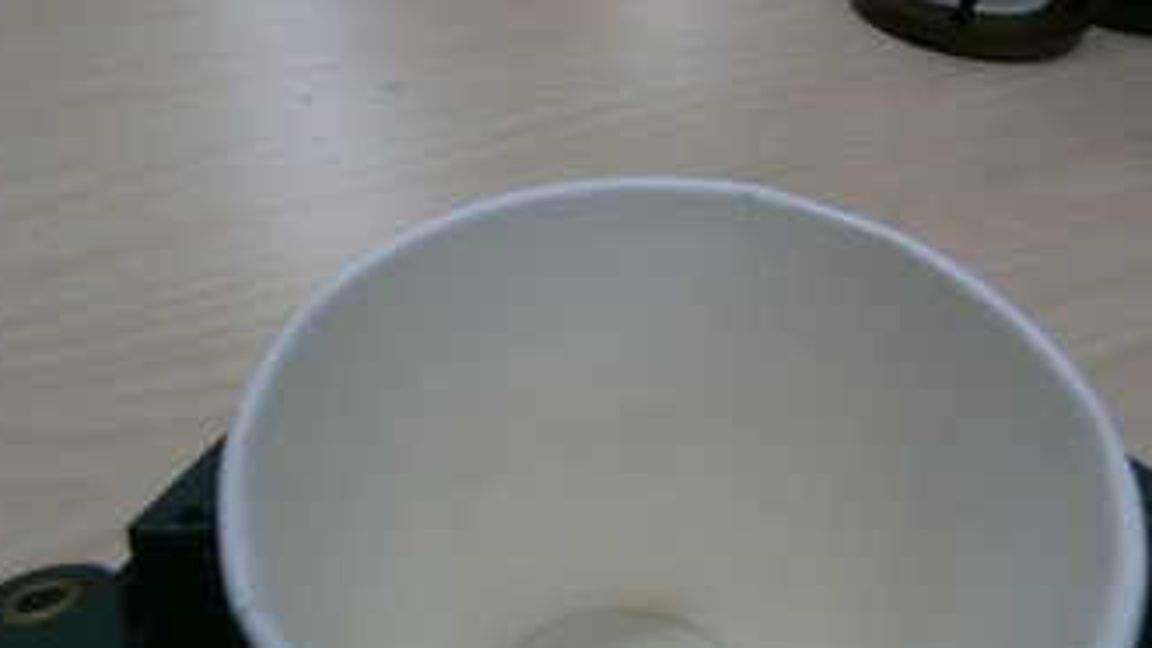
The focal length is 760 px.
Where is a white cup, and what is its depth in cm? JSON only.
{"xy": [684, 502], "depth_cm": 11.0}
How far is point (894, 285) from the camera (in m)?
0.09
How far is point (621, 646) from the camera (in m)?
0.13
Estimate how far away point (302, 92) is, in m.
0.28
